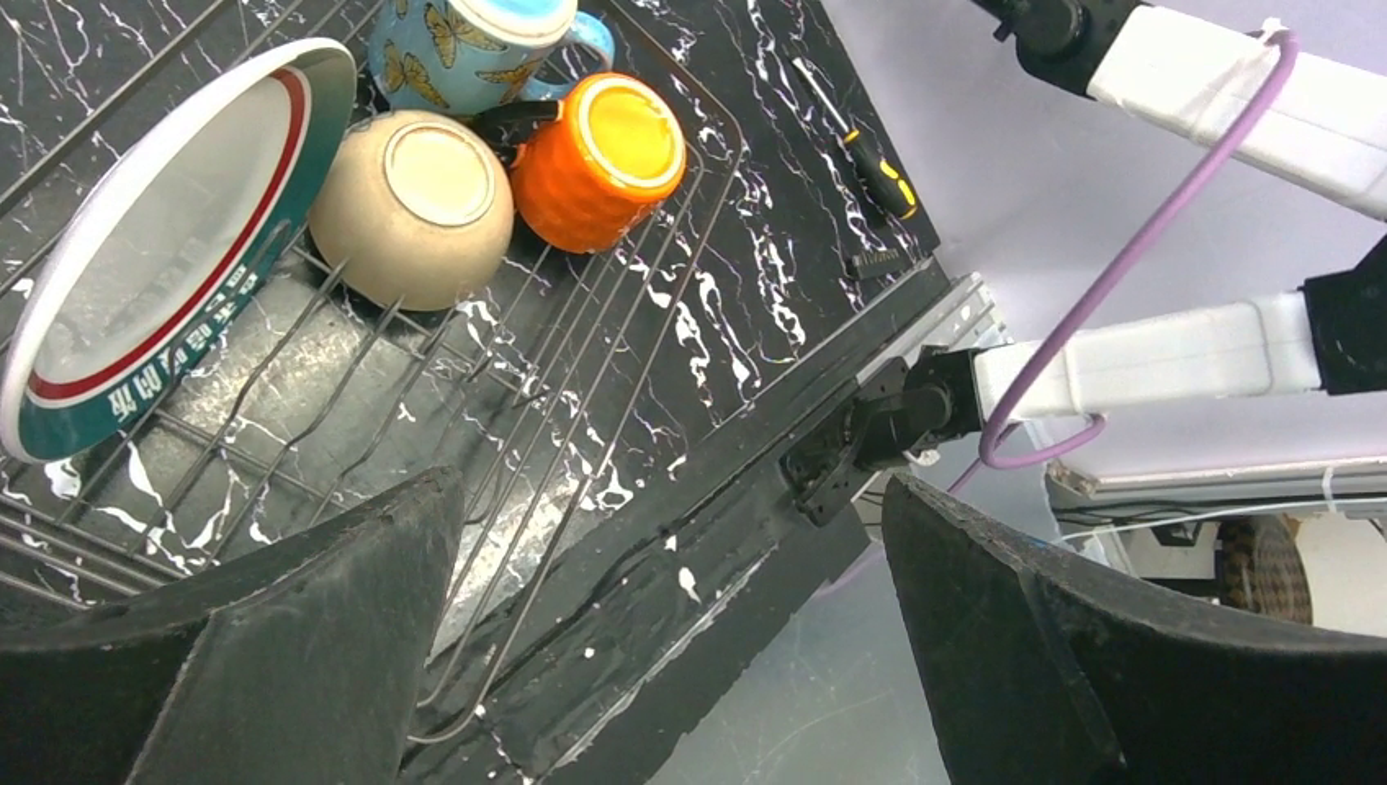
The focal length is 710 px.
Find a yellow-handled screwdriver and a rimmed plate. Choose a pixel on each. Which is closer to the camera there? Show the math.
Yellow-handled screwdriver: at (870, 164), depth ≈ 70.7 cm
Rimmed plate: at (154, 264), depth ≈ 29.8 cm
Comparison: 29.8 < 70.7
Answer: rimmed plate
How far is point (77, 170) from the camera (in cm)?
35.3
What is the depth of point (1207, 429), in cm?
71.4
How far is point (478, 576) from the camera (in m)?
0.434
